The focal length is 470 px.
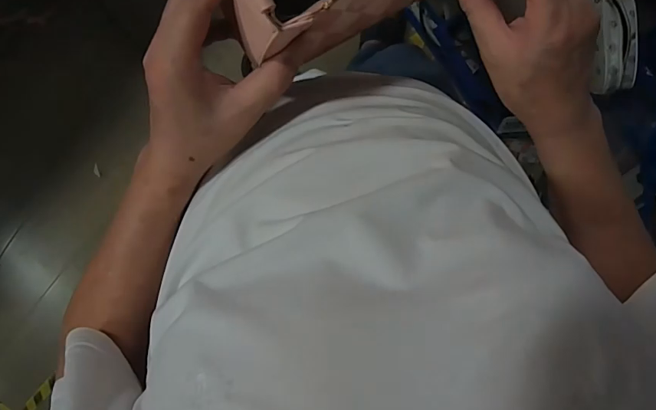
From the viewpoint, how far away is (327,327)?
0.187 m

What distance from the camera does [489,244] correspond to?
21.9 centimetres

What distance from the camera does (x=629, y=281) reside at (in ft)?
1.005

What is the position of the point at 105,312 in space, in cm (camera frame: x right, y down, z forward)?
(-16.4, 7.8, 31.1)

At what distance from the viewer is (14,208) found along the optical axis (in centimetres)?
130.8

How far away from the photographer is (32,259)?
1.409 m

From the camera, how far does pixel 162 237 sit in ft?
1.043

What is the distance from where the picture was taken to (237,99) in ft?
0.898

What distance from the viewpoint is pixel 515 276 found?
202 mm

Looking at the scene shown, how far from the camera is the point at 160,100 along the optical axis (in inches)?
10.51

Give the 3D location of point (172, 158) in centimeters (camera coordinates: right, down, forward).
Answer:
(-10.1, -2.9, 29.0)
